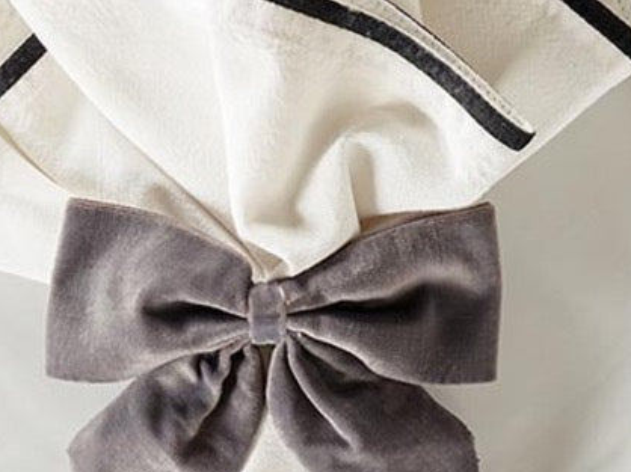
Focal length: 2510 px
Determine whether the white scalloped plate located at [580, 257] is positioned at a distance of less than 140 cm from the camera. yes
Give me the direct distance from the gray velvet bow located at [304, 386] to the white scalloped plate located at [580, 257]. 100 mm
